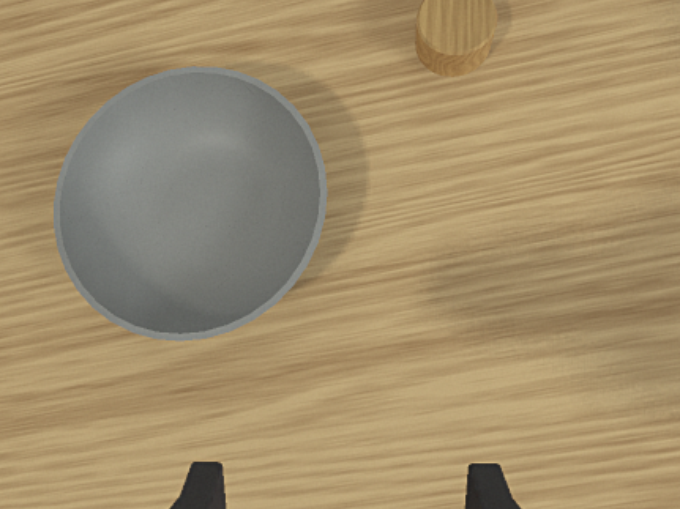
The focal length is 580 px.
Distance, the spot at x=292, y=356 to the cylinder seen at x=455, y=29? Measure in inches. Answer in JSON.
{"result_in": 6.5}
Compute the depth of the spot at x=175, y=278 in camera coordinates. Measure in inches. Answer in JSON.
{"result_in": 10.8}
Camera-to-bowl seen at x=190, y=204 range? Measure in inches. Answer in JSON.
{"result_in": 11.1}
Distance, the spot at x=333, y=137 to the bowl seen at x=190, y=204? Measure in inches. Answer in JSON.
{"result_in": 3.0}
Tell me how far into the scene the cylinder seen at x=455, y=29 sits, measured from the camera. Measure in inches. Answer in JSON.
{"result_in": 10.4}
Looking at this photo, what's the depth of the spot at x=292, y=356? Measure in inches. Answer in JSON.
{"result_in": 10.5}
the depth at the spot at x=508, y=287? Measure in inches. Answer in JSON.
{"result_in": 10.4}
Can you estimate how far the spot at x=508, y=287 is from the spot at x=344, y=460? Measure in inches. Answer in JSON.
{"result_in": 4.2}
